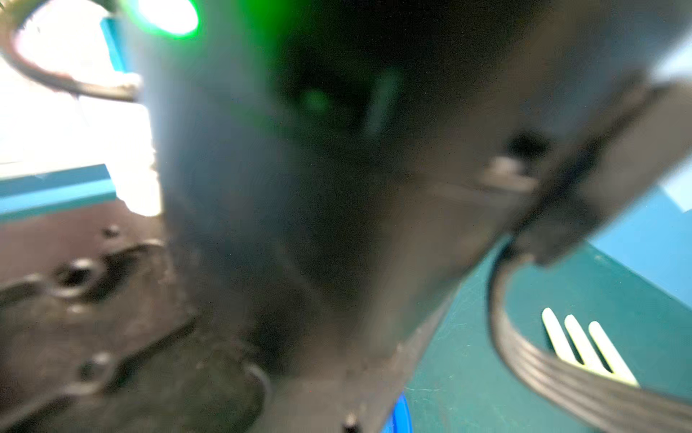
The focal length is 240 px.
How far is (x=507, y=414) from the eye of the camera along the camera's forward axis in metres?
0.222

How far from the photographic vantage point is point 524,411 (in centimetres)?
22.4

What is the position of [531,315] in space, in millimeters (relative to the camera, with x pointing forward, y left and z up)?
(295, -231, -90)

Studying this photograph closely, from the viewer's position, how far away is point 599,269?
353mm

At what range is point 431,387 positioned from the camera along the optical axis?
9.12 inches

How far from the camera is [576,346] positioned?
0.271 metres

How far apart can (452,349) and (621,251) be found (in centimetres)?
33.4

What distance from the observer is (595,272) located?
0.349 meters

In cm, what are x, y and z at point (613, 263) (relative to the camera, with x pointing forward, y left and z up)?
(36.3, -40.9, -3.8)

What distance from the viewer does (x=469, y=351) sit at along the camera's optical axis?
25.6 cm

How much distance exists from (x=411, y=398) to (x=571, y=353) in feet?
0.633

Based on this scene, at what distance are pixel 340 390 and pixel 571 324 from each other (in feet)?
1.219

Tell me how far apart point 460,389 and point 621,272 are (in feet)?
1.082

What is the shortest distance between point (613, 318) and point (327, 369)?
0.431m

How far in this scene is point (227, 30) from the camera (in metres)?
0.030

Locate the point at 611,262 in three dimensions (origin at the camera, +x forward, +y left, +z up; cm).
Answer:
(36.4, -40.7, -3.6)

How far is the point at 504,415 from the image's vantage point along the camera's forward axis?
0.221m
